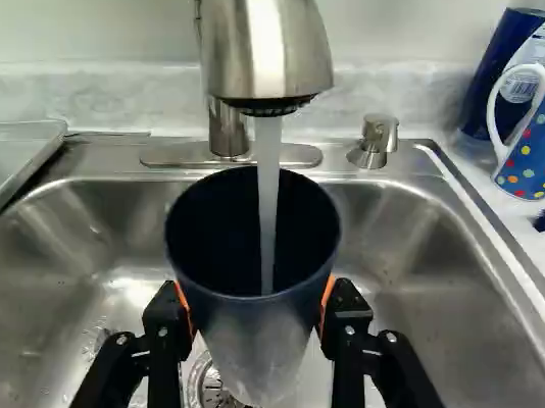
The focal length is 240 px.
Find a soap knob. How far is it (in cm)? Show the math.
Pixel: (377, 139)
Endpoints: (361, 135), (395, 151)
Size in the image = sqrt((395 - 361)^2 + (151 - 135)^2) = 38 px
Physical size: about 4.9 cm
Depth = focal length * physical size / size in the image = 240 * 4.9 / 38 = 30.9 cm
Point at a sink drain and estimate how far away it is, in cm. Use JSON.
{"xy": [219, 394], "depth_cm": 34.9}
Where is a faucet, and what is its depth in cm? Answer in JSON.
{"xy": [265, 42], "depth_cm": 8.3}
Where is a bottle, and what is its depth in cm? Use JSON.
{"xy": [494, 68], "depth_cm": 27.3}
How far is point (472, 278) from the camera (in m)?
0.24
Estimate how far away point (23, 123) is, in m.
0.37
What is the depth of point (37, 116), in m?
0.38
